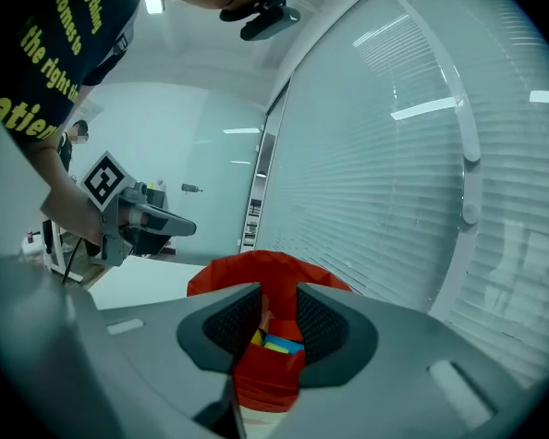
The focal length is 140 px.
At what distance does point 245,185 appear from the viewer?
188.1 cm

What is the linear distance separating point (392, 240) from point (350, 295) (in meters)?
0.27

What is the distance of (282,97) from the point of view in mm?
1321

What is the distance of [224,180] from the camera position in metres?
1.72

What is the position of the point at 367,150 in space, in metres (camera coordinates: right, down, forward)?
(0.256, -0.193, 0.314)

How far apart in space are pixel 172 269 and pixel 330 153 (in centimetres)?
68.8

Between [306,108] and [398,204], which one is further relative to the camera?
[306,108]

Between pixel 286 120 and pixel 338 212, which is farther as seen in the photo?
pixel 286 120

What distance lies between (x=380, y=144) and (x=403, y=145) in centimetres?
6.6

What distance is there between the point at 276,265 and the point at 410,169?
336 millimetres

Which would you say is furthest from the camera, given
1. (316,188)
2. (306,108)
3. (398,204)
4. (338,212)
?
(306,108)

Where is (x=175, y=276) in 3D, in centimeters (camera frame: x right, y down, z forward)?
(-31.3, 18.0, 37.4)

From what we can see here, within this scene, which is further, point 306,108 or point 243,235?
point 243,235

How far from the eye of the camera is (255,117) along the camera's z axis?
1708 millimetres

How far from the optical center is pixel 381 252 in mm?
261

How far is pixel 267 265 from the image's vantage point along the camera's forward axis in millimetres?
214

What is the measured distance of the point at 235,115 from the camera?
5.199 ft

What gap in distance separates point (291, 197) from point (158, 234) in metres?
0.59

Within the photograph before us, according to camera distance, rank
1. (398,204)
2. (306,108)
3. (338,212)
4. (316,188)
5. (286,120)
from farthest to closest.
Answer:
(286,120) > (306,108) > (316,188) > (338,212) > (398,204)

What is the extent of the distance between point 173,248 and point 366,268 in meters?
2.11

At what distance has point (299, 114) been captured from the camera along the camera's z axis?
0.73 meters

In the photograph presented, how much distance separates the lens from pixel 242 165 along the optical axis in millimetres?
1790

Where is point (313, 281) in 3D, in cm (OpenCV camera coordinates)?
(5.7, 9.2, 19.2)
